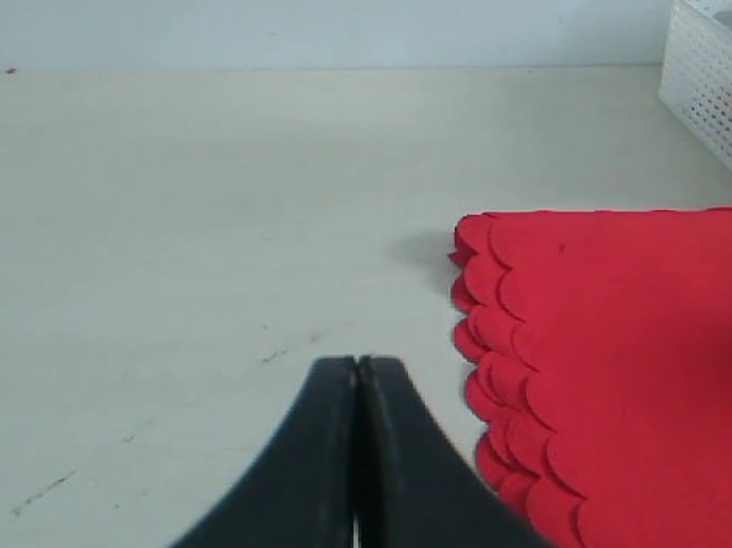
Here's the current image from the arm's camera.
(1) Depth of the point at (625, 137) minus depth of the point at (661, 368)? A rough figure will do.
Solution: 7 inches
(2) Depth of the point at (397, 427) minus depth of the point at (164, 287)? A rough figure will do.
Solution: -14 inches
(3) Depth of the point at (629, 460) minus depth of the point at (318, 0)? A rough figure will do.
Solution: -11 inches
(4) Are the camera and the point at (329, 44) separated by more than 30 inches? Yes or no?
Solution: no
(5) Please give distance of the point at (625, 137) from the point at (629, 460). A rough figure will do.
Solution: 12 inches
